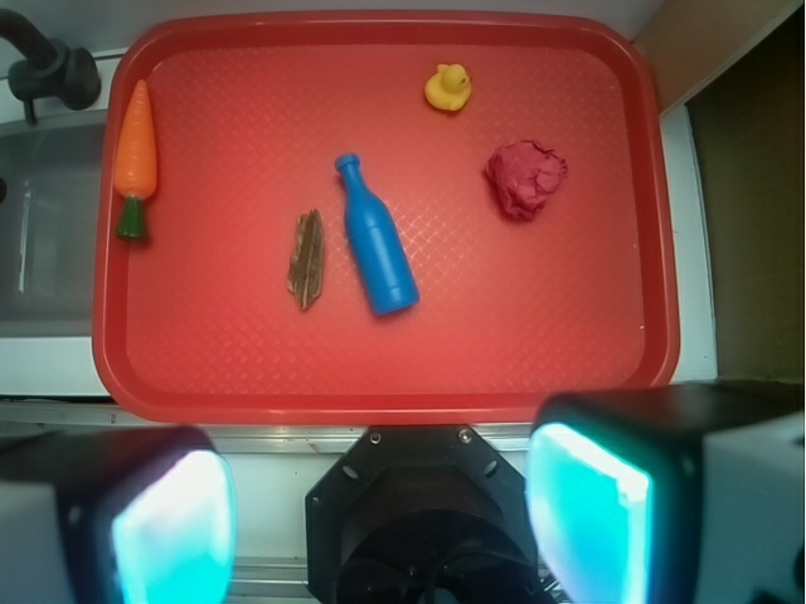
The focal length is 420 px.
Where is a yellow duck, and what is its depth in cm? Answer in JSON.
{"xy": [446, 88], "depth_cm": 30.5}
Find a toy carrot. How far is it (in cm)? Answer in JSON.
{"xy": [136, 157], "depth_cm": 29.2}
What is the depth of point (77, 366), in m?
0.30
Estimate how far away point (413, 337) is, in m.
0.30
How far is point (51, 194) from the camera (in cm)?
31.6
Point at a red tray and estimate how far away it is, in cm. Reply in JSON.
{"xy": [378, 378], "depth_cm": 29.5}
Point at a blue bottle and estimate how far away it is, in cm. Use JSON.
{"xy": [374, 237], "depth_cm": 28.5}
